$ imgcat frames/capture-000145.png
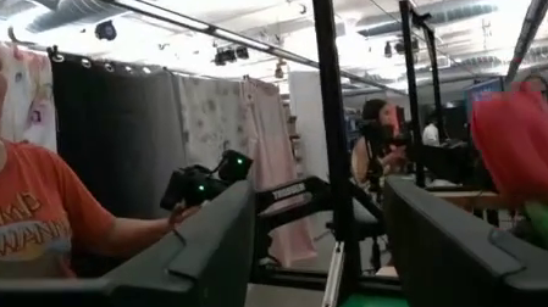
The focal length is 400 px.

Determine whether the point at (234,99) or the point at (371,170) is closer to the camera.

The point at (371,170).

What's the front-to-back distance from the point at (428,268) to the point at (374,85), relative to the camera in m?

4.9 m.

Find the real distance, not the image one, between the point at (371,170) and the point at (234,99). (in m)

1.5 m.

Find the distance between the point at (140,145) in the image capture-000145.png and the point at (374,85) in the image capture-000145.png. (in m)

3.3 m.

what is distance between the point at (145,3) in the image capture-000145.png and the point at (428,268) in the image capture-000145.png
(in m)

3.8 m.

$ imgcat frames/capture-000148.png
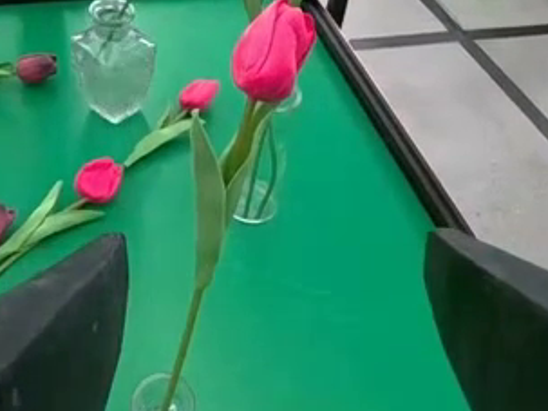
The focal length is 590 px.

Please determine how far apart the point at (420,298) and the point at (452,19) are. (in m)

2.2 m.

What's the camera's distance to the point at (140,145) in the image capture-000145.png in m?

2.7 m.

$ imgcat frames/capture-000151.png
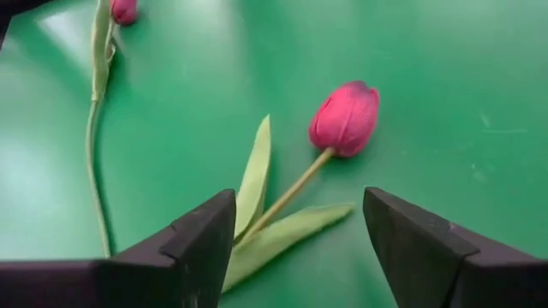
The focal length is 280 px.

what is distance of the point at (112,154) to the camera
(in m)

0.2 m.

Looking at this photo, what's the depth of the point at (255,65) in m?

0.2 m.

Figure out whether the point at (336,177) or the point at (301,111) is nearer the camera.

The point at (336,177).

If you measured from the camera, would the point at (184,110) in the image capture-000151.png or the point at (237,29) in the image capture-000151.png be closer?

The point at (184,110) in the image capture-000151.png.

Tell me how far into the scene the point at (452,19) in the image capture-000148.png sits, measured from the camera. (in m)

2.5 m.

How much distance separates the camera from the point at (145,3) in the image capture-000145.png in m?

3.4 m.

